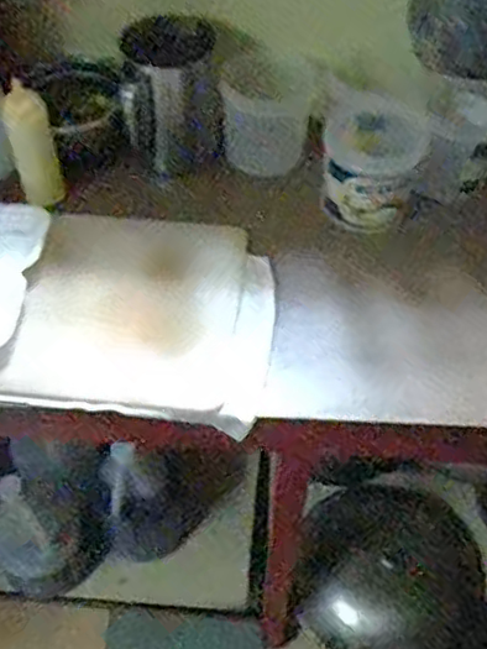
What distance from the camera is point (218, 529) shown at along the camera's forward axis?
1260 millimetres

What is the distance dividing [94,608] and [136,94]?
2.879 feet

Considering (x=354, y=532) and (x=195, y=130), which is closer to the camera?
(x=195, y=130)

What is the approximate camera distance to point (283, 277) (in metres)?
0.858

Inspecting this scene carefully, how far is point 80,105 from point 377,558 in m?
0.852

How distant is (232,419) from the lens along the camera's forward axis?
76.6 centimetres

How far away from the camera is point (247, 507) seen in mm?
1255

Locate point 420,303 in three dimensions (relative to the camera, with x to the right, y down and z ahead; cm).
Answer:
(19.8, -2.4, 86.2)

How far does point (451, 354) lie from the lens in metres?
0.816

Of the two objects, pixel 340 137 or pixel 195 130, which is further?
pixel 195 130

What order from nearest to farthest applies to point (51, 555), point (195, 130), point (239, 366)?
1. point (239, 366)
2. point (195, 130)
3. point (51, 555)

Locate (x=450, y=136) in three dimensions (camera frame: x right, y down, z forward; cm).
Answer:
(23.4, -21.3, 86.8)

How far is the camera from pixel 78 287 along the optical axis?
2.687ft

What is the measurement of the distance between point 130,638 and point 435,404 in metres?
0.802

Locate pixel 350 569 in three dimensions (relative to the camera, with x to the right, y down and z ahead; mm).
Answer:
(176, 404, 1276)

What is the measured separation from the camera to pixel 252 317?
2.728 ft

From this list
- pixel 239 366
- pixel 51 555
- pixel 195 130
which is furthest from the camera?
pixel 51 555

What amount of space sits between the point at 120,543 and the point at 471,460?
1.955 ft

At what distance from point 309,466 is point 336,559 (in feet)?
0.548

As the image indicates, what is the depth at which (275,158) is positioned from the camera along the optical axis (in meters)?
1.002

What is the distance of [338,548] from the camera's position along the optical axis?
128.6 cm

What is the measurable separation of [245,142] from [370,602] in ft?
2.533

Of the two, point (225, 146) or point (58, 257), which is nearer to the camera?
point (58, 257)
